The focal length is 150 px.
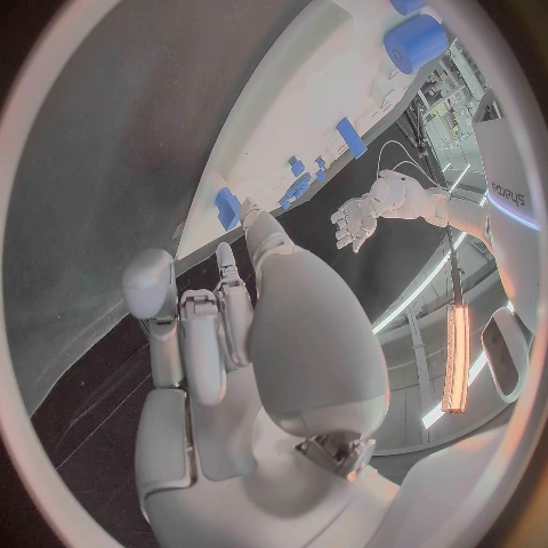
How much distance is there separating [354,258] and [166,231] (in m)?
1.196

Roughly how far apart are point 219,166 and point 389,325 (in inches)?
134.05

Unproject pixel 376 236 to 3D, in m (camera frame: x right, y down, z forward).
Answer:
(0.799, -0.219, 0.966)

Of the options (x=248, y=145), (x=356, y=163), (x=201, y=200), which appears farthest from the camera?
(x=356, y=163)

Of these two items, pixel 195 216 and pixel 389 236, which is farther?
pixel 389 236

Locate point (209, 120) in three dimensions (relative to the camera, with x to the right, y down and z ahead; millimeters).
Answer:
(-32, -67, 65)

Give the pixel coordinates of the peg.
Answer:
(227, 209)

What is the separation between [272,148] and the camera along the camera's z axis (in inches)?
3.89

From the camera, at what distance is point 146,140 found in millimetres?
47

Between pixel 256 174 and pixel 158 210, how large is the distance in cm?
8.0

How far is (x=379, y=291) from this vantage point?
107.7 centimetres

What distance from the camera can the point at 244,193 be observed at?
16.3cm

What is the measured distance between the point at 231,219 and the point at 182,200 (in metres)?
0.043

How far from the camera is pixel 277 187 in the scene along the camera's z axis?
0.234 metres

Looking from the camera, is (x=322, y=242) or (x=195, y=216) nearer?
(x=195, y=216)

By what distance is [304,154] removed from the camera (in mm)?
153

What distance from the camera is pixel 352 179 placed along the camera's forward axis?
698 millimetres

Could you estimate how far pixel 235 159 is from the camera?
8.5 centimetres
